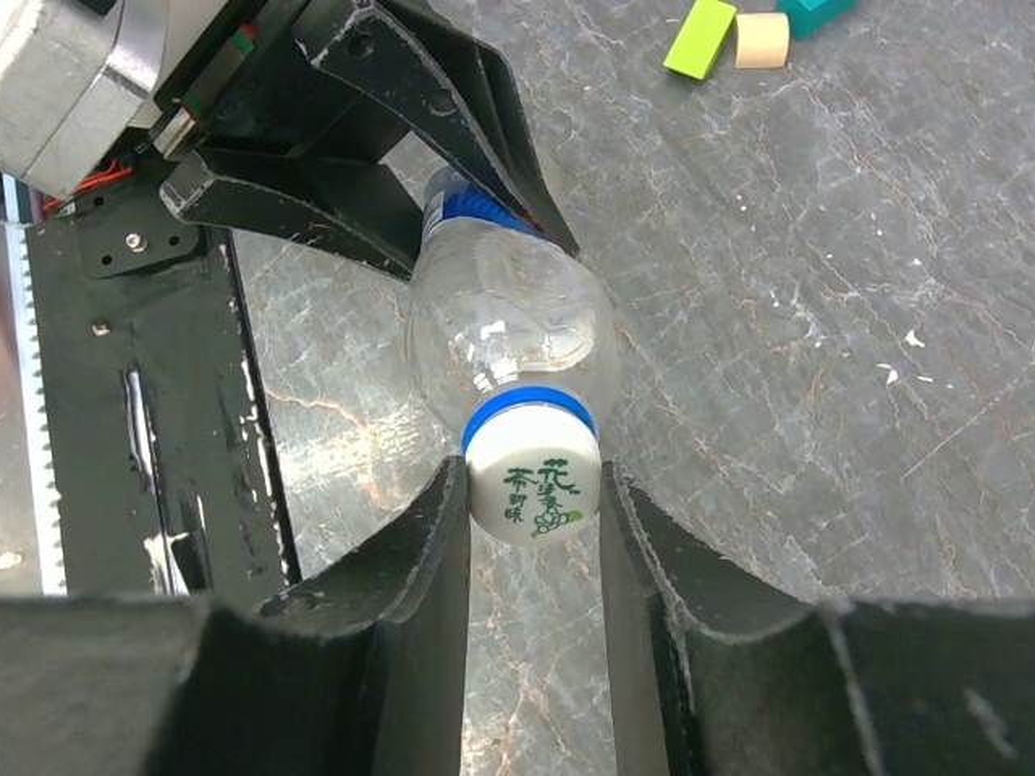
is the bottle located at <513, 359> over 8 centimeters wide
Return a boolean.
False
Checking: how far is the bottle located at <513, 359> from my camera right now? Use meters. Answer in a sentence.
Relative to the camera, the bottle located at <513, 359> sits at a depth of 0.18 meters.
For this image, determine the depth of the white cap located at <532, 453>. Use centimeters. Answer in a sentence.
Relative to the camera, the white cap located at <532, 453> sits at a depth of 14 centimeters.
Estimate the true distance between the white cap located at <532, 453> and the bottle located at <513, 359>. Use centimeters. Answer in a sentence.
The white cap located at <532, 453> and the bottle located at <513, 359> sit about 4 centimeters from each other.
